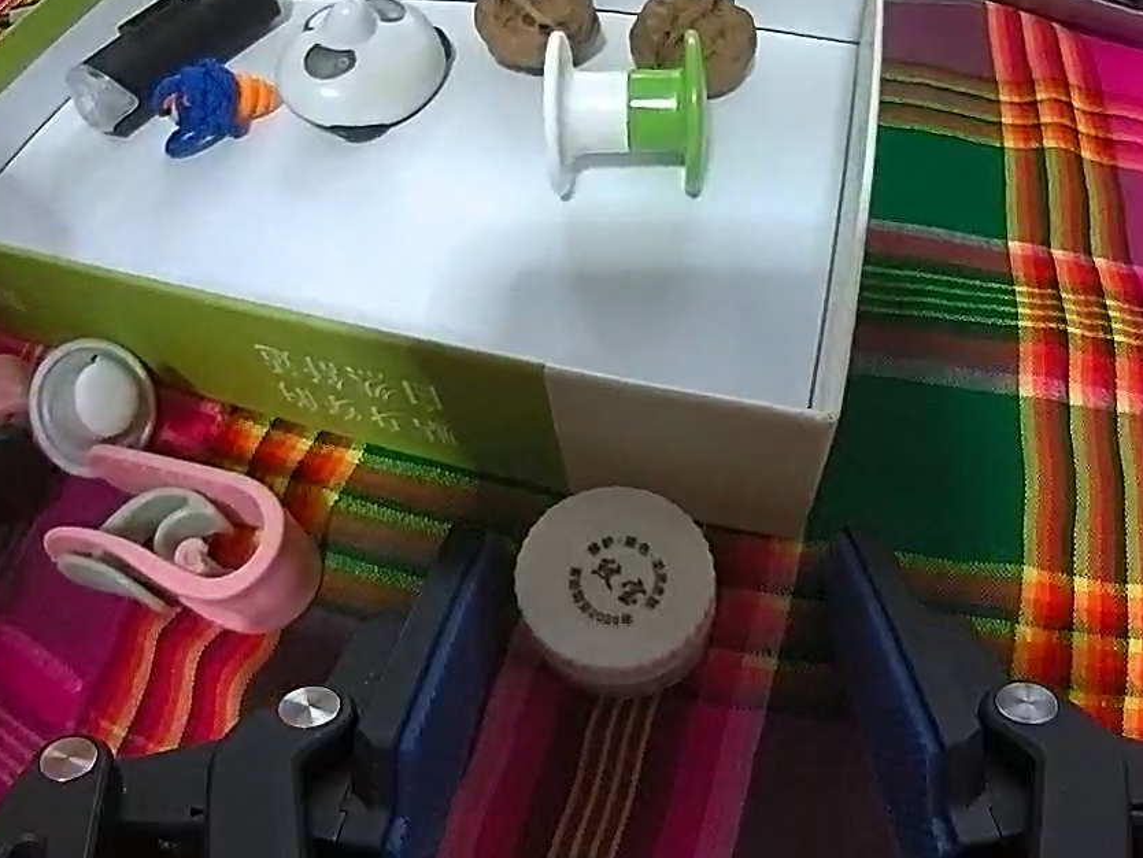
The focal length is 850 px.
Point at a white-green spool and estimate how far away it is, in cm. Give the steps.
Location: (629, 111)
Opposite edges: (543, 116), (707, 113)
Span in the image = √((707 - 543)² + (116 - 113)²) = 164 px
Actual span ≈ 3.1 cm
Distance from the camera = focal length × actual span / span in the image = 850 × 3.1 / 164 = 16.1 cm
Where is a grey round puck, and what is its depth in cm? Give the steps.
Location: (616, 598)
Opposite edges: (513, 592), (717, 592)
Span in the image = 717 - 513 = 204 px
Actual span ≈ 2.6 cm
Distance from the camera = focal length × actual span / span in the image = 850 × 2.6 / 204 = 10.8 cm
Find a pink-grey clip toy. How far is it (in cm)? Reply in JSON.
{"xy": [185, 522], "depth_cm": 11.8}
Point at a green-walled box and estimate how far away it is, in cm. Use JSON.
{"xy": [333, 359], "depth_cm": 11.6}
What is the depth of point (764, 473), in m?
0.113
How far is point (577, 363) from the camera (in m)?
0.149
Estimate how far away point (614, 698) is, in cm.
11.3
